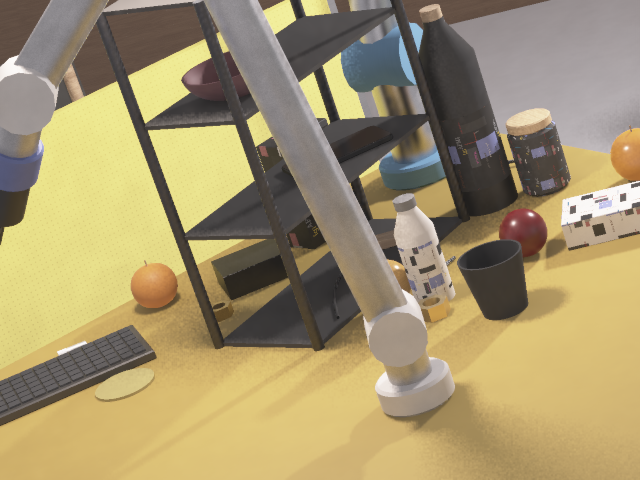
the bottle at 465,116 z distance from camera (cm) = 315
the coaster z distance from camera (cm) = 303
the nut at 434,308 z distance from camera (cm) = 291
